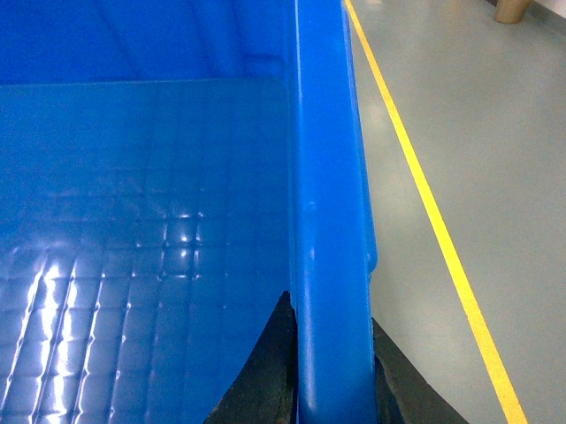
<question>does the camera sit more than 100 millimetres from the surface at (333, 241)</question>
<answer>no</answer>
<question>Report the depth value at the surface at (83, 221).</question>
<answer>254 millimetres</answer>
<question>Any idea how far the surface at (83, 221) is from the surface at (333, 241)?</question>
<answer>238 millimetres</answer>
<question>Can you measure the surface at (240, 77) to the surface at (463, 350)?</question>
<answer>1067 millimetres</answer>
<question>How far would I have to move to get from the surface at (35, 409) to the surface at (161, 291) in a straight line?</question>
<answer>96 millimetres</answer>
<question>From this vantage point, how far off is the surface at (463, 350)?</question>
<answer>1043 millimetres</answer>
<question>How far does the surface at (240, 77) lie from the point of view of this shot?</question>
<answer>292 millimetres</answer>
